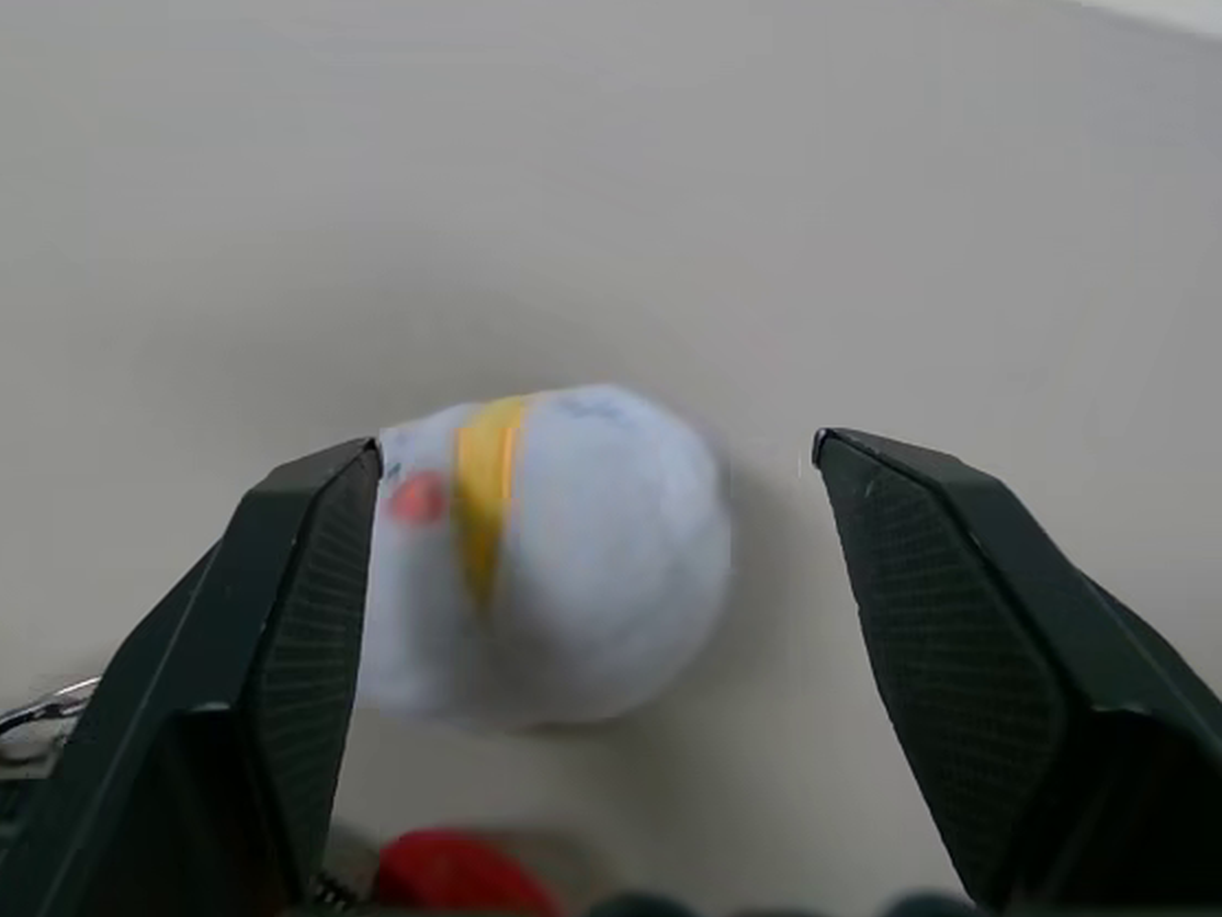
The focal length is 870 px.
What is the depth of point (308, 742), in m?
0.071
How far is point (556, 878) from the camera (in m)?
0.125
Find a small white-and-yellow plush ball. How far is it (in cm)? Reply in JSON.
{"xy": [551, 558], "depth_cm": 11.7}
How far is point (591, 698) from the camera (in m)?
0.122
